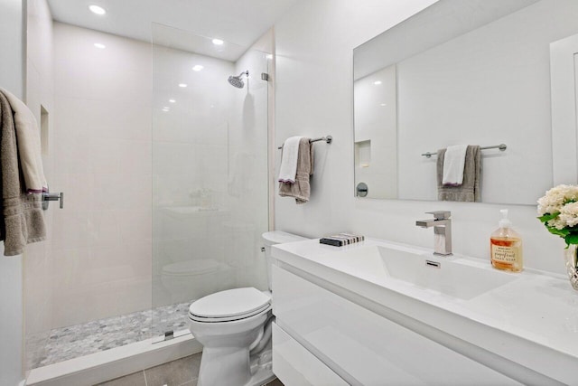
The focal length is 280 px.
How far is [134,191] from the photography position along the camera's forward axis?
7.87ft

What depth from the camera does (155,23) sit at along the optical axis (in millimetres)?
1768

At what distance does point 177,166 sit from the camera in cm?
189

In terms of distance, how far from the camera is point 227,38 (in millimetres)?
2357

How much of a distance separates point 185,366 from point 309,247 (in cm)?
127

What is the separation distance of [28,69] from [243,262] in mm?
1683

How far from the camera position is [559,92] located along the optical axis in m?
0.80

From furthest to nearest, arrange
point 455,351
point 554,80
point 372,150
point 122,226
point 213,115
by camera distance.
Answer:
point 122,226, point 213,115, point 372,150, point 554,80, point 455,351

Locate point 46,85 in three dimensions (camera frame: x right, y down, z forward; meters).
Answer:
(-1.63, -0.72, 1.87)

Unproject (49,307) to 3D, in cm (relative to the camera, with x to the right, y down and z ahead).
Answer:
(-175, 84, 203)

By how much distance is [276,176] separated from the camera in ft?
7.15

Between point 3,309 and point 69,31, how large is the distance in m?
2.11

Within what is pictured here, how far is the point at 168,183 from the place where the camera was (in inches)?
73.2

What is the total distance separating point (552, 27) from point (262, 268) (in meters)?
1.93

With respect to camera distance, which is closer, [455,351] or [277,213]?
[455,351]

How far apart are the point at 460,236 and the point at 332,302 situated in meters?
0.55

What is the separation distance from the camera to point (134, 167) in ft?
7.88

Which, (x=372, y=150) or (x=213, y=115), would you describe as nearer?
(x=372, y=150)

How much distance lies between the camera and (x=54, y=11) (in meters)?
2.01

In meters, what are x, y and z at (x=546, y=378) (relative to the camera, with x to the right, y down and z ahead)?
(0.42, 0.30, 0.45)

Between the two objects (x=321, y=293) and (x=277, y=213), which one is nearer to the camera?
(x=321, y=293)

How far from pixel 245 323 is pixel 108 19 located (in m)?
2.40

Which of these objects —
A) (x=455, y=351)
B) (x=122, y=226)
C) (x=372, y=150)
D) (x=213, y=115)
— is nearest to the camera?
(x=455, y=351)
